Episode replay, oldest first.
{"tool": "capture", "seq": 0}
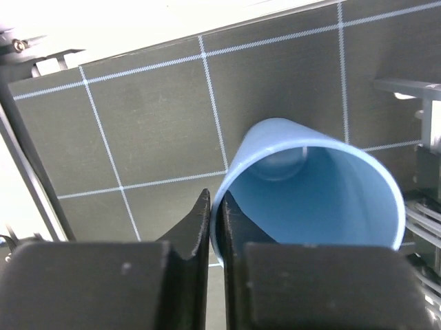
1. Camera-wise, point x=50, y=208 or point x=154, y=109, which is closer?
point x=154, y=109
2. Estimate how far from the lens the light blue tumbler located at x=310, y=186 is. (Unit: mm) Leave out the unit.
210
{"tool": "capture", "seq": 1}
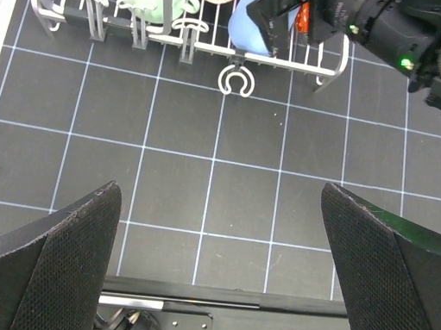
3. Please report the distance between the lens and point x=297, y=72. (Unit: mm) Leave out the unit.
544
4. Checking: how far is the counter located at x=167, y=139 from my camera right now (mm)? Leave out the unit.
499
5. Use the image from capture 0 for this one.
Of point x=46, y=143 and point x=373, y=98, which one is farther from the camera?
point x=46, y=143
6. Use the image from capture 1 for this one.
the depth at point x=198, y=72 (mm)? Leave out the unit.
519
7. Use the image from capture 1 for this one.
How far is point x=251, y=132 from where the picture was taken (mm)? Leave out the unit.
520
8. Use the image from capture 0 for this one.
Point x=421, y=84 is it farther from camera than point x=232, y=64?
no
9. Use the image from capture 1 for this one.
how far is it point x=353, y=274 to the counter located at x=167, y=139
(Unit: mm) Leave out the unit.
409
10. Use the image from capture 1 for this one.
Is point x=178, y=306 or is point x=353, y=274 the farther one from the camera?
point x=178, y=306
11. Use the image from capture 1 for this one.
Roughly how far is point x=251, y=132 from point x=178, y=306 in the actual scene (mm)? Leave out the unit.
269
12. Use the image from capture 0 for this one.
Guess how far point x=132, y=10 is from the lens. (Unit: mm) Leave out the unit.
212
